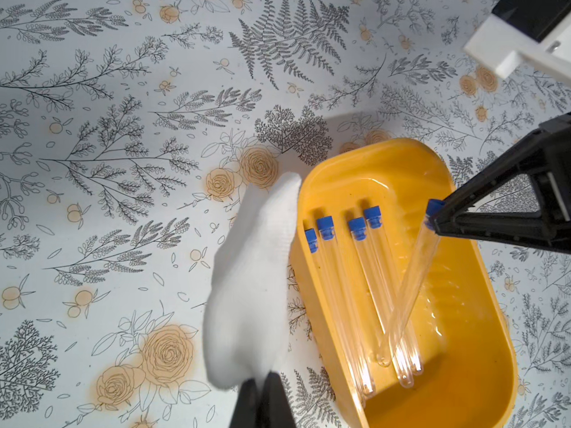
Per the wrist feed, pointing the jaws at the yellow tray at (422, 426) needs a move down.
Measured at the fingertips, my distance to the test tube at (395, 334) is 25.4 centimetres.
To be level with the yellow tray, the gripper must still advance 9.8 centimetres.
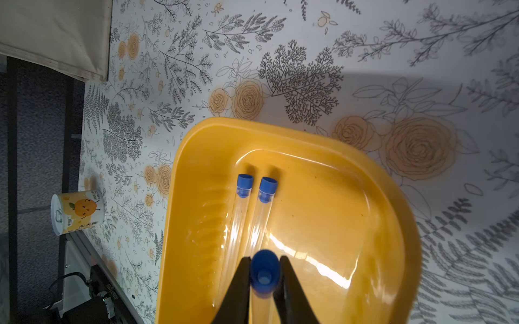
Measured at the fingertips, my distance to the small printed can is 43.8 centimetres.
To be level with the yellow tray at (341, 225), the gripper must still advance 4.5 centimetres.
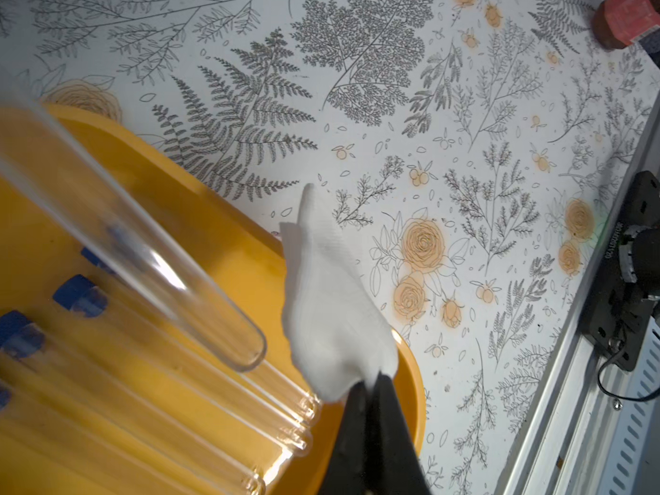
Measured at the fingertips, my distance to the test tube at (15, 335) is 17.7 centimetres.
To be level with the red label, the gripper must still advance 32.6 centimetres.
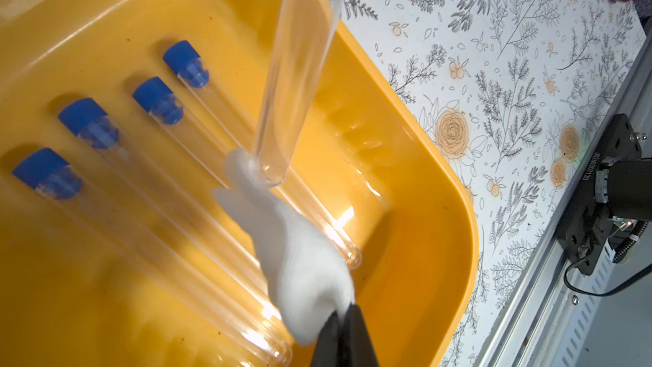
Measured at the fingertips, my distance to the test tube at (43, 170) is 13.5 centimetres.
